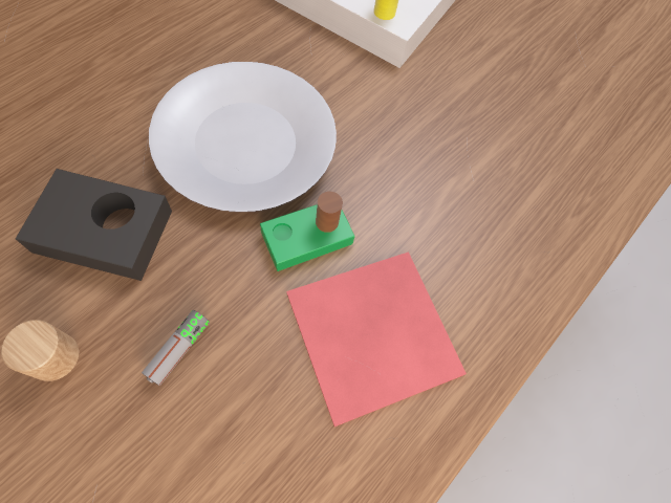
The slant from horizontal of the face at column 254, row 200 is 23°.
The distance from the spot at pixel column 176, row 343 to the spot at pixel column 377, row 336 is 0.133 metres.
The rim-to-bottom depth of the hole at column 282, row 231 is 0.003 metres.
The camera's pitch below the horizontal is 65°.
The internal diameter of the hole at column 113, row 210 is 0.029 metres.
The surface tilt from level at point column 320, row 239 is 0°.
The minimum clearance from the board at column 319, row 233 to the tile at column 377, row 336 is 0.018 metres.
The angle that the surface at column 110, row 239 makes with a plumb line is 90°.
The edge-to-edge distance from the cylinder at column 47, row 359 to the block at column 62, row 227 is 0.048 metres.
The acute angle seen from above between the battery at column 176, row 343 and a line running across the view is 58°.
